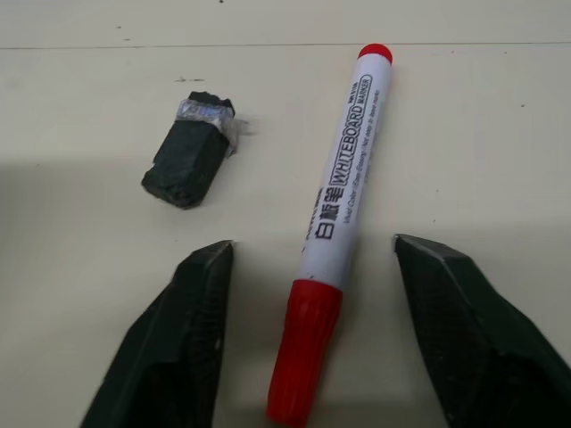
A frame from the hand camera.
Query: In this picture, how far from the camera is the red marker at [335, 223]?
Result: 10.1 cm
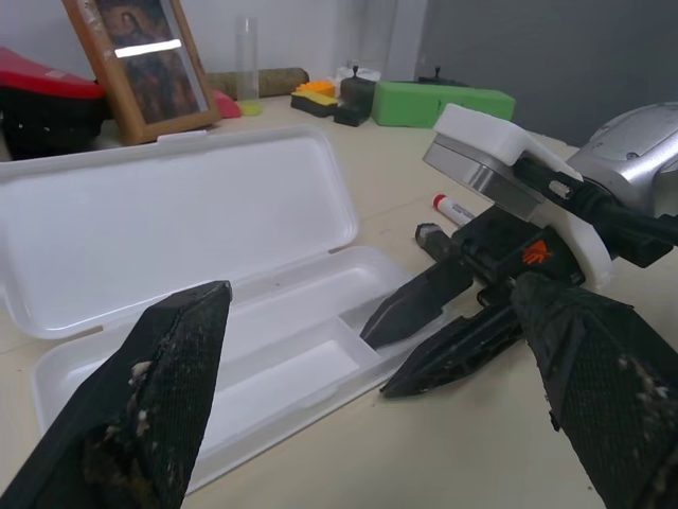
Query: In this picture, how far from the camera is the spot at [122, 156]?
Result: 22.5 cm
